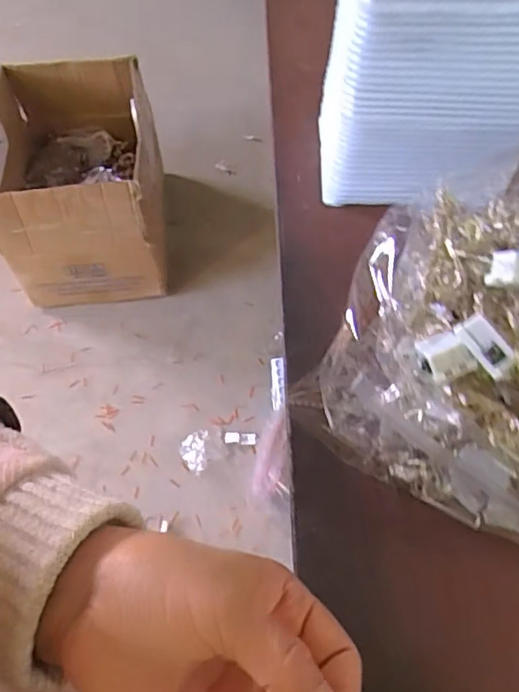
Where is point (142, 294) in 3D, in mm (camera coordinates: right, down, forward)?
(-238, -107, 1232)

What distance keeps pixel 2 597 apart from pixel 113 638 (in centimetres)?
4.9

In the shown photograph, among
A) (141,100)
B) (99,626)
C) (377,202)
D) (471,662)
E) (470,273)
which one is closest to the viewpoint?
(99,626)

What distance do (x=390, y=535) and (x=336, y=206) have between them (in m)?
0.232

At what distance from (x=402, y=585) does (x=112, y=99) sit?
1169 millimetres

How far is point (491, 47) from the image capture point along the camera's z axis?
1.049ft

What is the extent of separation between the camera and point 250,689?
0.787ft

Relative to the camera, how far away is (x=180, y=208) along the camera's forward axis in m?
1.372

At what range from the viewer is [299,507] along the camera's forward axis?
32.8cm

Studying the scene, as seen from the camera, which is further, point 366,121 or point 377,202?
point 377,202

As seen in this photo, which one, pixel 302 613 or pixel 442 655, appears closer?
pixel 302 613

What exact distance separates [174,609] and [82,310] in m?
1.090

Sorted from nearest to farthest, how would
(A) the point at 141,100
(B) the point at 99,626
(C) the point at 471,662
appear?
(B) the point at 99,626 < (C) the point at 471,662 < (A) the point at 141,100

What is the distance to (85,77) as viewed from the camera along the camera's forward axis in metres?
1.183

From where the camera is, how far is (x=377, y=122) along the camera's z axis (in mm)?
365

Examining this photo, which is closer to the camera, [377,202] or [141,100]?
[377,202]

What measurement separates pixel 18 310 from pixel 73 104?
17.31 inches

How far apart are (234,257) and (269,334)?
0.227 meters

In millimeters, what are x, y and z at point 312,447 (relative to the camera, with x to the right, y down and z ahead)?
(31, 58, 346)

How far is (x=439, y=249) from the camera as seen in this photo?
0.889 feet

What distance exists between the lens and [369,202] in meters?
0.424

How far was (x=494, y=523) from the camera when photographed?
302 mm

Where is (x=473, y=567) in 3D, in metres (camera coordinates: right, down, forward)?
(0.113, 0.116, 0.313)
